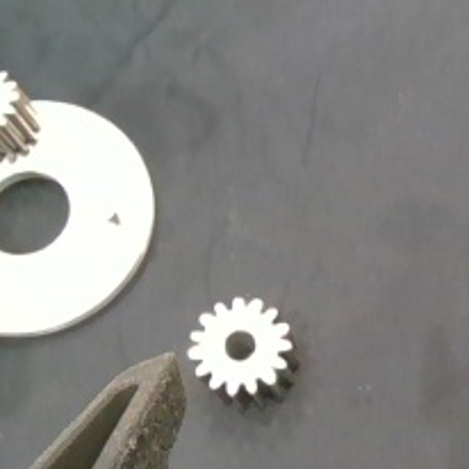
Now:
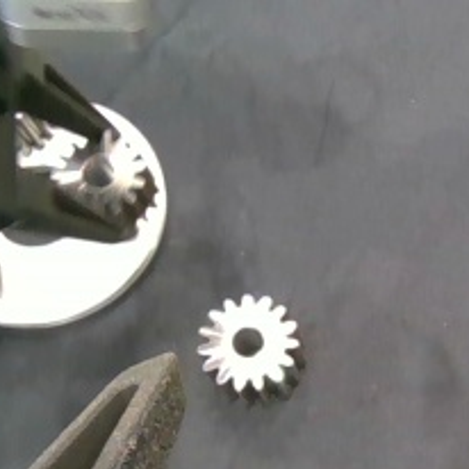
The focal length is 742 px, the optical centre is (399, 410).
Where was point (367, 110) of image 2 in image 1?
[354, 105]
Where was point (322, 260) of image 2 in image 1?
[313, 259]
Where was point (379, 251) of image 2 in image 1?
[370, 249]
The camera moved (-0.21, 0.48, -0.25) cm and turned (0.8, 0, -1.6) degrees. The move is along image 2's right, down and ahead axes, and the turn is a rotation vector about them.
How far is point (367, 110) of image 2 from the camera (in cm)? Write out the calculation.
In image 1: (354, 105)
Lens distortion: small
Without the rotation = (354, 105) rotated by (-0.8, 0, 1.6) degrees = (363, 116)
Shift in y = 116 − 110 = 6 px, too small to triangulate
Estimated depth ≈ 42.8 cm
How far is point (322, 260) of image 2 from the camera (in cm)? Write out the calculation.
In image 1: (313, 259)
Lens distortion: small
Without the rotation = (313, 259) rotated by (-0.8, 0, 1.6) degrees = (317, 267)
Shift in y = 267 − 260 = 7 px, too small to triangulate
Estimated depth ≈ 40.6 cm
